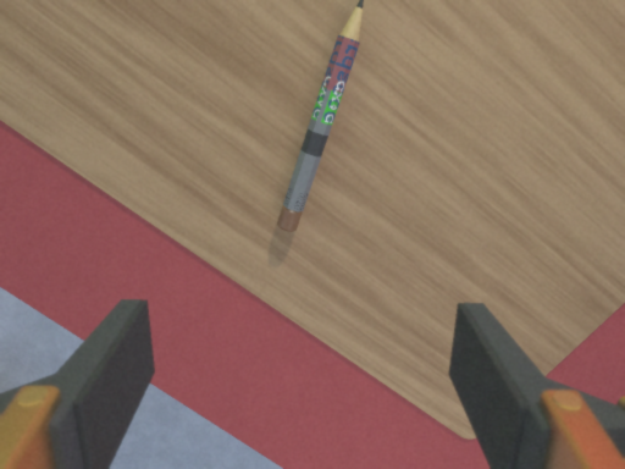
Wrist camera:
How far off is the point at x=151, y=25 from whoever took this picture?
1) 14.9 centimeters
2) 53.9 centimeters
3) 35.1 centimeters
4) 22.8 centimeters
4
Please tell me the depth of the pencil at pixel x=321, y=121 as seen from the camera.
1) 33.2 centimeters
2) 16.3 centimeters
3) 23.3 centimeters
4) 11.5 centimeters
3
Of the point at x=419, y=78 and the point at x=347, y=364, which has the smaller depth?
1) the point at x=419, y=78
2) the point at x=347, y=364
1
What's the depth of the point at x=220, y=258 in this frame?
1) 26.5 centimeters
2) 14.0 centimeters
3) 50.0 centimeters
1
